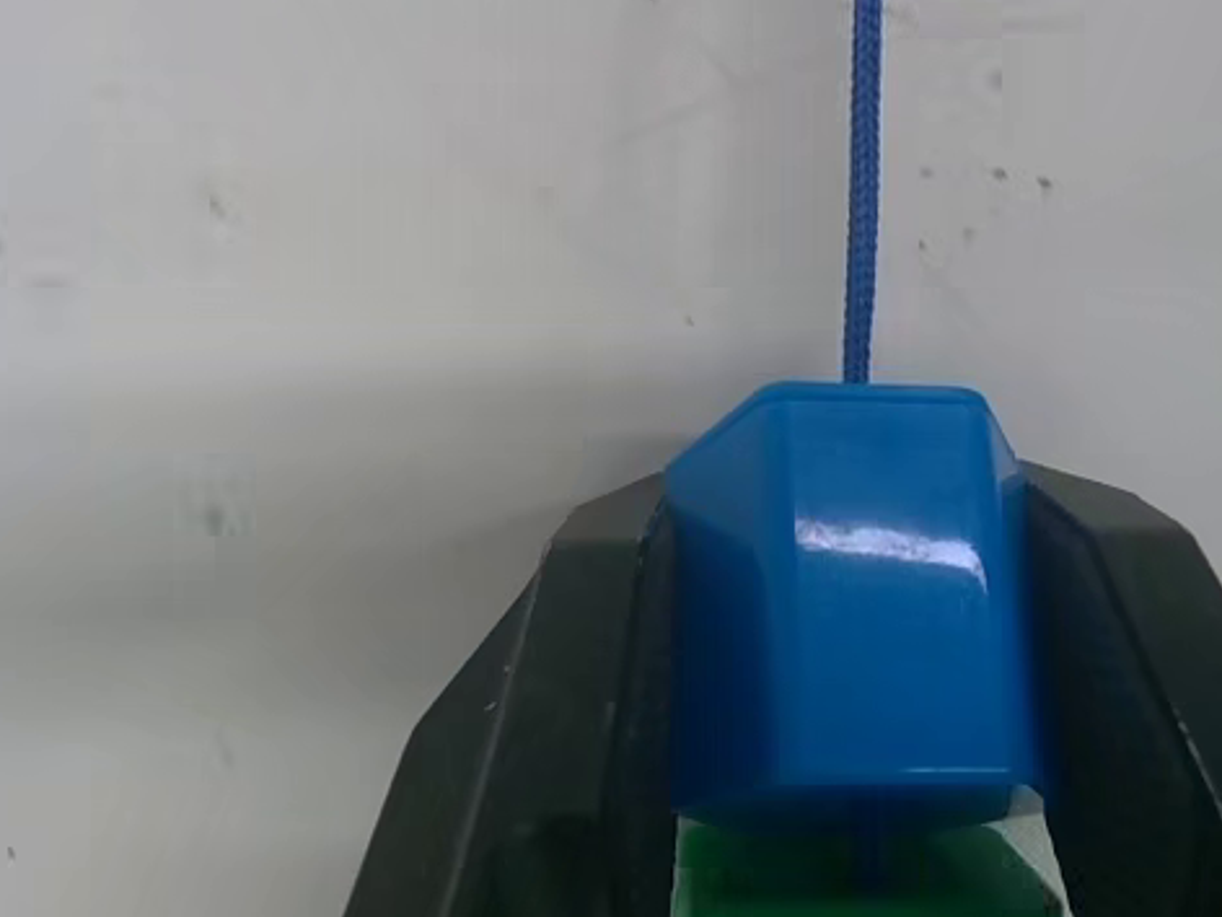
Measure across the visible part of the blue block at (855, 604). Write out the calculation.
Real span ≈ 3.5 cm
Endpoints: (855, 382), (855, 822)
Span in pixels = 822 - 382 = 440 px
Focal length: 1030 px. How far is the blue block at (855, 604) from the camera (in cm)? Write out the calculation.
Depth = focal length × real span / span in pixels = 1030 × 3.5 / 440 = 8.2 cm
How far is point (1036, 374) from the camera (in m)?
0.109
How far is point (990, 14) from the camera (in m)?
0.112
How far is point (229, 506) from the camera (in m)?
0.100
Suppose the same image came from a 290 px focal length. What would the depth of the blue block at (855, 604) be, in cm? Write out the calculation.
Depth = focal length × real span / span in pixels = 290 × 3.5 / 440 = 2.3 cm
